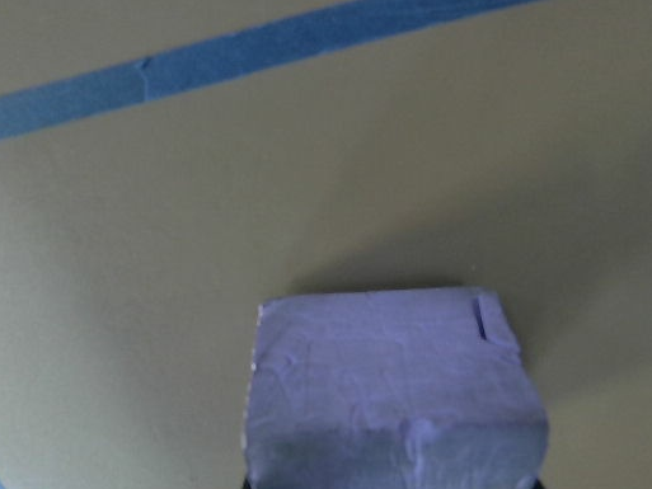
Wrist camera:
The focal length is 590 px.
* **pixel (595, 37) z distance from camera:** 142 mm
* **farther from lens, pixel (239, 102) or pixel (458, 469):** pixel (239, 102)
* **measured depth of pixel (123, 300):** 170 mm
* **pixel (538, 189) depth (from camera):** 158 mm
